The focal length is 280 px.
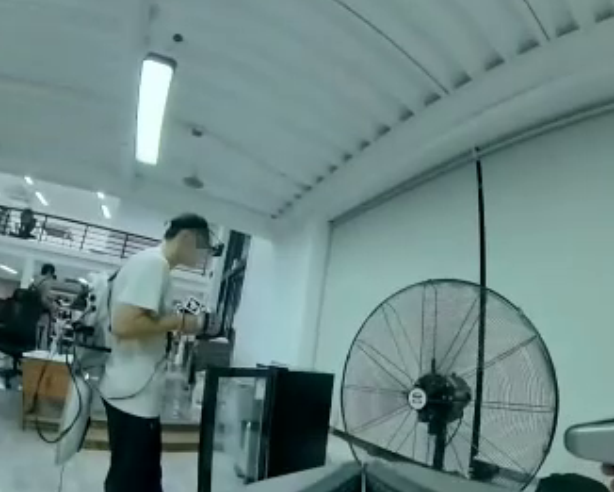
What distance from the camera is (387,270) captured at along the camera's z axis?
2293 mm

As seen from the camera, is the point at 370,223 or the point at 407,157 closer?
the point at 407,157

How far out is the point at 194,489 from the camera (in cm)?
166.8

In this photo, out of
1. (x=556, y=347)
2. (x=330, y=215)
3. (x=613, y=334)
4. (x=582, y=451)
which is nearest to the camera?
(x=582, y=451)

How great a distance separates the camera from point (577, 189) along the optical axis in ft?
3.757

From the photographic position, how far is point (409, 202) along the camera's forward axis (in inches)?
91.40

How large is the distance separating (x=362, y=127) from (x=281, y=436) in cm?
235.6

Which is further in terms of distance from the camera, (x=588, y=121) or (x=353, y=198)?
(x=353, y=198)

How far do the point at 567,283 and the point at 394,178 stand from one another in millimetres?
1642

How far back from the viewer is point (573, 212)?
1.134 m

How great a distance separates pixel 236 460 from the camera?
1108 millimetres

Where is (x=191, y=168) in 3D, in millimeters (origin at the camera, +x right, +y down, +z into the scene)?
(-1325, -908, 3312)

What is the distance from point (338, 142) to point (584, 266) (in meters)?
2.171

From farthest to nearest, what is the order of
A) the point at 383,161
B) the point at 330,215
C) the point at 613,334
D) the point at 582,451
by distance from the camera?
the point at 330,215
the point at 383,161
the point at 613,334
the point at 582,451

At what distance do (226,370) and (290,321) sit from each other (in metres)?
1.959

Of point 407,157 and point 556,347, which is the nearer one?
point 556,347

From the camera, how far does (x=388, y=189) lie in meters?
2.576

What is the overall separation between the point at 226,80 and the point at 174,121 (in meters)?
0.775

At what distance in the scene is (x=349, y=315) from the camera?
2.545 m

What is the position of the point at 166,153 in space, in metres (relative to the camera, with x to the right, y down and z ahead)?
(-1.517, -1.033, 3.079)

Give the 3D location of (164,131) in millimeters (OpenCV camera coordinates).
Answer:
(-1379, -1144, 2731)

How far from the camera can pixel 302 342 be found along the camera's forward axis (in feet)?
9.240

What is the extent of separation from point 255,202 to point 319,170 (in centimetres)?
119.8
